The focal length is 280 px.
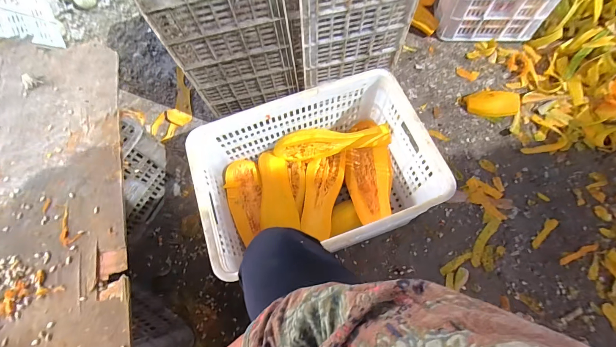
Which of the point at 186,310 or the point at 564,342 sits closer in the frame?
the point at 564,342

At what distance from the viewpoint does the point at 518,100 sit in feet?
2.983

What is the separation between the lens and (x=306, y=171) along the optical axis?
0.850 metres

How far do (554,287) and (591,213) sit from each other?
0.851 feet

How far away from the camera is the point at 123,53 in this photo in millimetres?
1097

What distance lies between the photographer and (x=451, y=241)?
819 millimetres

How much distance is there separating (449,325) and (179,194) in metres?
0.872

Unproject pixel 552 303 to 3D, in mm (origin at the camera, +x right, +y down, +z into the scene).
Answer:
(663, 353, 760)

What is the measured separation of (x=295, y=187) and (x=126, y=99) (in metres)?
0.724

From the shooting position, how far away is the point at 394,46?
0.784 metres

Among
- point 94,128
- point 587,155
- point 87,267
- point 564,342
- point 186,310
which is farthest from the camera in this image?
point 587,155

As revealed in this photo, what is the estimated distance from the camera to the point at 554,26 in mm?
967

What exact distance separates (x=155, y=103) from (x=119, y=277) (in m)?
0.699

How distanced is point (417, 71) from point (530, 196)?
0.545m

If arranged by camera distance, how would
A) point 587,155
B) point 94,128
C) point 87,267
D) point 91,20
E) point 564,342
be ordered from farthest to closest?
point 91,20 > point 587,155 > point 94,128 > point 87,267 > point 564,342

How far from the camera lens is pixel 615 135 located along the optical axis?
2.845ft

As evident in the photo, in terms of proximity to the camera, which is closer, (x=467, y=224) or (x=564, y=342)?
(x=564, y=342)

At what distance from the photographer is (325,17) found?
646 millimetres

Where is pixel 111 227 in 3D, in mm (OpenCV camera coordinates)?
(-389, 107, 554)

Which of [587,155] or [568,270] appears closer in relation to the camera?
[568,270]

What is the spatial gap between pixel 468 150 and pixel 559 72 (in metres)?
0.427

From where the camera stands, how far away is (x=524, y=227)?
2.701 ft

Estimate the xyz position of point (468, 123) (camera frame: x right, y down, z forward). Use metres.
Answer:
(0.537, -0.168, 0.940)
